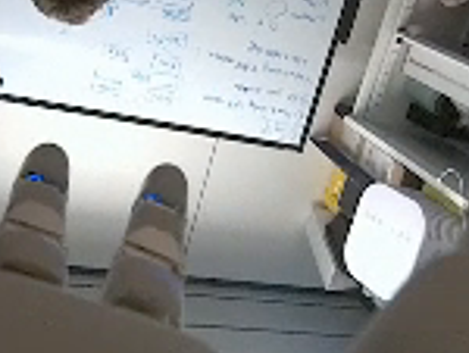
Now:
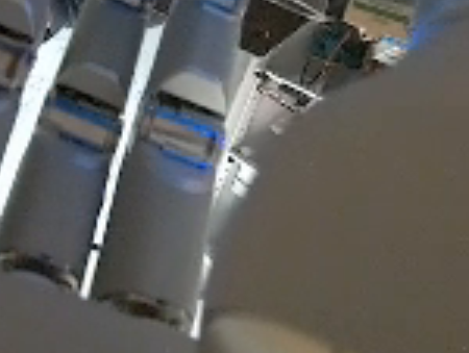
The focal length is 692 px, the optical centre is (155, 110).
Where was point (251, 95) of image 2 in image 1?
out of view
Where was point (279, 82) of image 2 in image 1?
out of view
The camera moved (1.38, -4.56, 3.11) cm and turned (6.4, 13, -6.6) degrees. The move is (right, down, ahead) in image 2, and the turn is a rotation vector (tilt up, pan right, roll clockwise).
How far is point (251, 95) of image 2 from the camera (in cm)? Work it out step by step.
Match in image 1: out of view, so can't triangulate
Estimated depth ≈ 248.2 cm
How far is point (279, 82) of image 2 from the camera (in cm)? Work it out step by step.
Match in image 1: out of view, so can't triangulate
Estimated depth ≈ 241.5 cm
